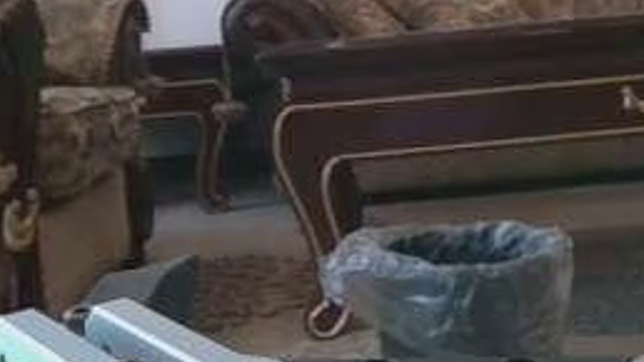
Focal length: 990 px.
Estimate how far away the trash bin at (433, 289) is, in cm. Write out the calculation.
True size: about 29.5 cm
Opposite edges: (323, 289), (570, 289)
Apparent size = 570 - 323 = 247 px
Depth = focal length * true size / apparent size = 990 * 29.5 / 247 = 118.2 cm
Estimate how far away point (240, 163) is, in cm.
330.8
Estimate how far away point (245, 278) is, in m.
2.211
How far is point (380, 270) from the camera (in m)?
1.131
